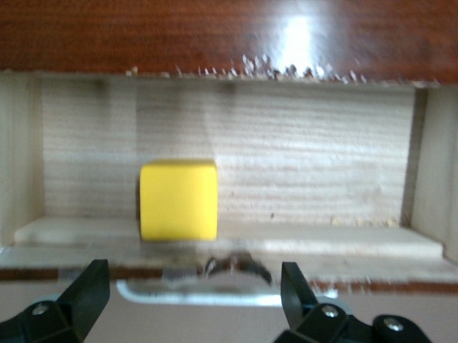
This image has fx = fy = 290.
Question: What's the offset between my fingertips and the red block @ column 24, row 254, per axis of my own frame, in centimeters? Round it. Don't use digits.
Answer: Not visible

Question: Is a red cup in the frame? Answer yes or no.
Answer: No

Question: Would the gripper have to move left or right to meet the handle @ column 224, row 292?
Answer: Right

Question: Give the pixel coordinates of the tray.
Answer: column 290, row 146

